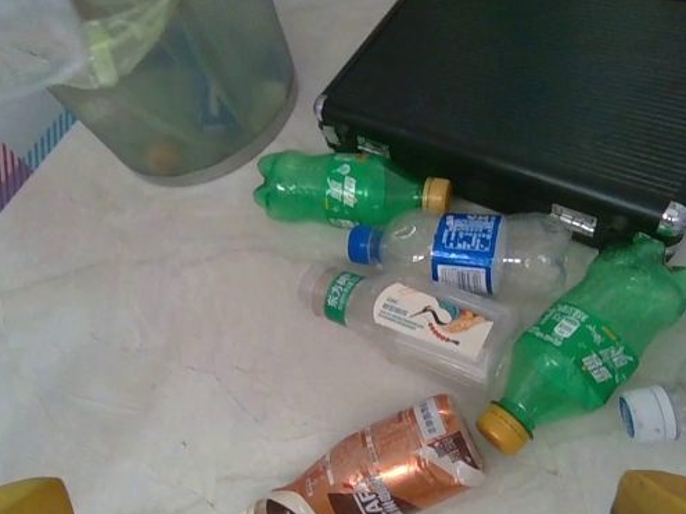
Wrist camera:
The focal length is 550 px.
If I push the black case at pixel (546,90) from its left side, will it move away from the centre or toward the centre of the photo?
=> away from the centre
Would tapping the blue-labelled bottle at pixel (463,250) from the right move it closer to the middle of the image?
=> yes
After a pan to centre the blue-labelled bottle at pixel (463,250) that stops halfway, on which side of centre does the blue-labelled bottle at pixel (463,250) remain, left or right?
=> right
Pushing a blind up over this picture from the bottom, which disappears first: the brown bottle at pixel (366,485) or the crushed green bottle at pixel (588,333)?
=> the brown bottle
